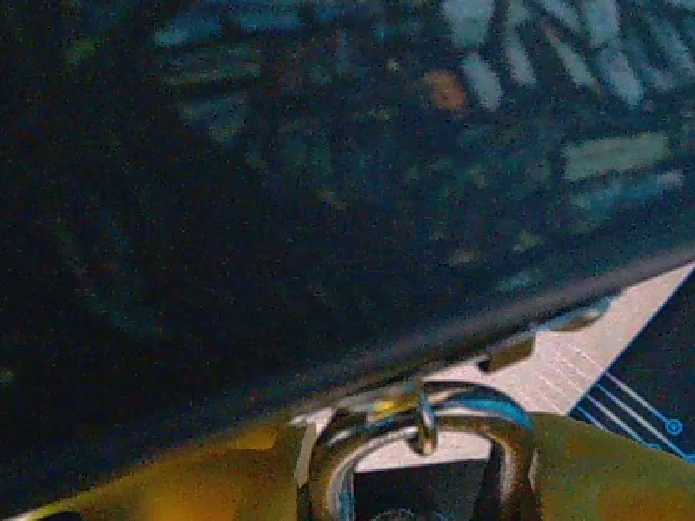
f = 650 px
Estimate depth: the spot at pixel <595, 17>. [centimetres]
6.1 centimetres
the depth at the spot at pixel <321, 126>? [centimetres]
5.8 centimetres
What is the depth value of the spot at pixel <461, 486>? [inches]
3.3 inches
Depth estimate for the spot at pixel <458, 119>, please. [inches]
2.3 inches
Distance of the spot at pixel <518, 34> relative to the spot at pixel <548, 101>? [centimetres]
0.7 centimetres
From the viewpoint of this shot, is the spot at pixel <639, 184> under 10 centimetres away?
yes
